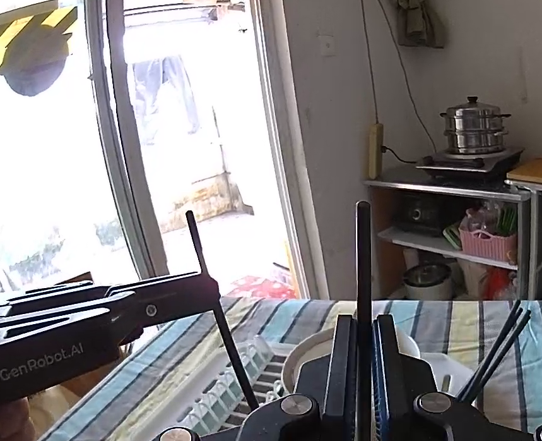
Prompt: between the surface at x=57, y=91 and the surface at x=190, y=117 which is further from camera
Tell me briefly.
Response: Looks like the surface at x=190, y=117.

Prompt: If you measured from the camera, would the surface at x=288, y=43 or the surface at x=192, y=385 be closer? Answer in a sentence.
Response: That would be the surface at x=192, y=385.

Prompt: What distance separates the surface at x=347, y=23 from the camera, in m? Tell me briefly.
Response: 1.5 m, roughly.

Prompt: The surface at x=52, y=282 and the surface at x=403, y=435: which of them is farther from the lens? Answer in a sentence.
Response: The surface at x=52, y=282 is further away.

Prompt: So how far is the surface at x=347, y=23 from the surface at x=403, y=435, in m? Answer in a sentence.
Response: It's about 1.7 m.

